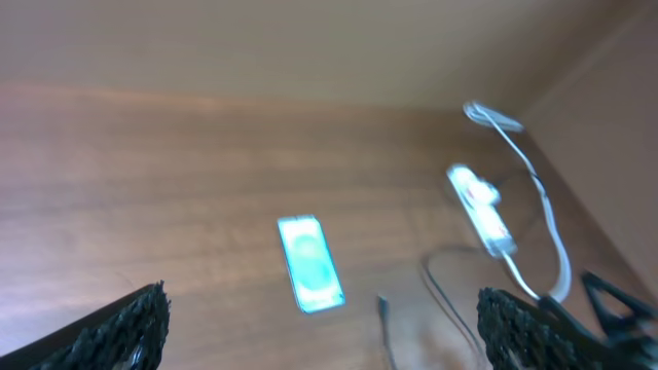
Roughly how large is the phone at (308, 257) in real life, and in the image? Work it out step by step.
Real size ≈ 15.5 cm
Edges: (296, 216), (323, 309)
Size in pixels = √((323 - 296)² + (309 - 216)²) = 97 px
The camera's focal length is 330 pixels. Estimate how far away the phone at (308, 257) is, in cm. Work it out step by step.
Distance = focal length × real size / size in pixels = 330 × 15.5 / 97 = 52.7 cm
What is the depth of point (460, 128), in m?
0.892
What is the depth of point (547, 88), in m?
0.949
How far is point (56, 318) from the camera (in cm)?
37.7
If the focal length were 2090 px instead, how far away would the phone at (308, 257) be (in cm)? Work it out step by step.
Distance = focal length × real size / size in pixels = 2090 × 15.5 / 97 = 334.0 cm
